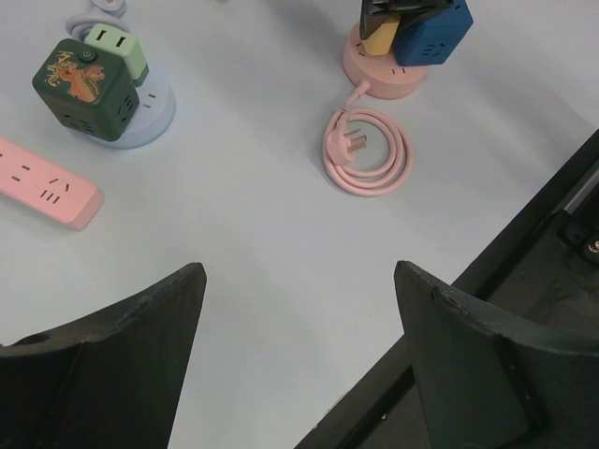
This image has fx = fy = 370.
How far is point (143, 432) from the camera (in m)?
0.093
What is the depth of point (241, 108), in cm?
40.5
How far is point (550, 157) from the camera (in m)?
0.441
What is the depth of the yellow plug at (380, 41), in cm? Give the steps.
Actual span ≈ 4.0 cm
Edge pixels: (367, 53), (398, 27)
Span in the image = √((398 − 367)² + (53 − 27)²) = 40 px
Depth = focal length × actual span / span in the image = 370 × 4.0 / 40 = 37.0 cm
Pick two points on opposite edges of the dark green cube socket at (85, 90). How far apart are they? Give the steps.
Actual span ≈ 7.5 cm
Edge pixels: (72, 128), (101, 50)
Span in the image = √((101 − 72)² + (128 − 50)²) = 83 px
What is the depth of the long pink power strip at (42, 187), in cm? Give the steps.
Actual span ≈ 4.3 cm
Edge pixels: (32, 207), (54, 165)
Span in the image = √((54 − 32)² + (207 − 165)²) = 47 px
Depth = focal length × actual span / span in the image = 370 × 4.3 / 47 = 33.9 cm
